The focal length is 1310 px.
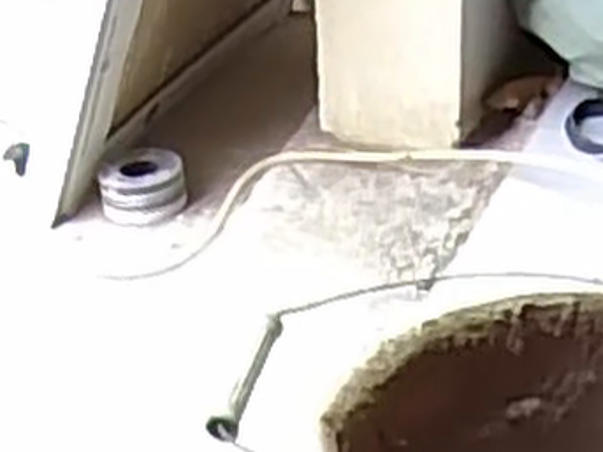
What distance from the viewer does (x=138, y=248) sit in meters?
1.292

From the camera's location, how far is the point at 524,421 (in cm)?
68.9

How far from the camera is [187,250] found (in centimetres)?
129.2

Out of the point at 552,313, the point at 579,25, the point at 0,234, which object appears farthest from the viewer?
the point at 0,234

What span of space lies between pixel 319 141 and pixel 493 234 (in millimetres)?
288

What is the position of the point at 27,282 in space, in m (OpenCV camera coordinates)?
(-0.285, 0.059, 1.346)

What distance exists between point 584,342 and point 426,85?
2.160 feet

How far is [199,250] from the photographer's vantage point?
1.284 m

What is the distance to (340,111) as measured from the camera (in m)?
1.335

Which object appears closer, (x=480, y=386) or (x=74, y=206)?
(x=480, y=386)

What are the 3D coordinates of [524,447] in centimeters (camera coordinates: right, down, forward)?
(11.3, 11.3, 69.7)

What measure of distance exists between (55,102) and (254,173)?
0.262 meters

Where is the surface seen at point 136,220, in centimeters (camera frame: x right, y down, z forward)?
(-16.7, -0.5, 131.5)

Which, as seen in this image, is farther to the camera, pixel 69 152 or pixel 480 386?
pixel 69 152

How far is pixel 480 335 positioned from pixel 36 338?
745 millimetres

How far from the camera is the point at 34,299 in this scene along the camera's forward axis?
4.371 ft

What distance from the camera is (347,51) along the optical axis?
1.302 meters

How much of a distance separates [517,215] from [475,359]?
19.29 inches

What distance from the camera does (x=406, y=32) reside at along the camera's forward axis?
1297 millimetres

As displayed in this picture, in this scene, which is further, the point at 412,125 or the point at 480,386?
the point at 412,125

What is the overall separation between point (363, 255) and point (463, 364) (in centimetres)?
51.0

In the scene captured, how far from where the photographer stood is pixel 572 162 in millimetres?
1211

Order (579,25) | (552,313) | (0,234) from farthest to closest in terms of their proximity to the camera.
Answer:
(0,234) → (579,25) → (552,313)
